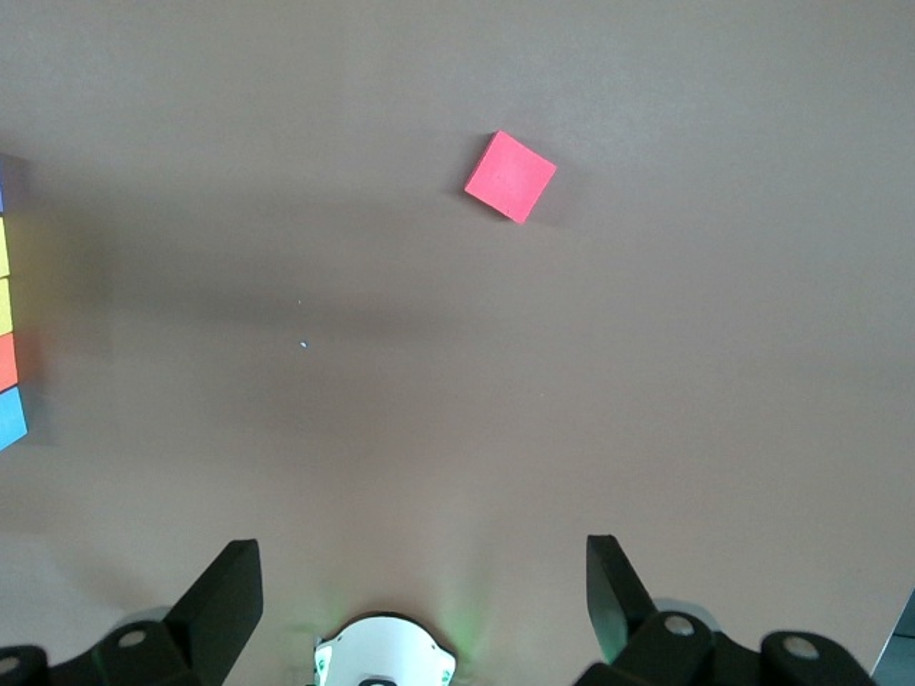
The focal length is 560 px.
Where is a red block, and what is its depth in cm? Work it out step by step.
Location: (509, 177)
Edges: (481, 159), (539, 195)
Apparent span = √((539 - 481)² + (195 - 159)²) = 68 px
Real span ≈ 6.1 cm
Distance = focal length × real span / apparent span = 560 × 6.1 / 68 = 50.2 cm
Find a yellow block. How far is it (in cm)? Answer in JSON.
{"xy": [5, 282], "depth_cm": 57.4}
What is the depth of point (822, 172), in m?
0.539
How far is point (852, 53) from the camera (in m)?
0.503
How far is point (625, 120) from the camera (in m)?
0.524
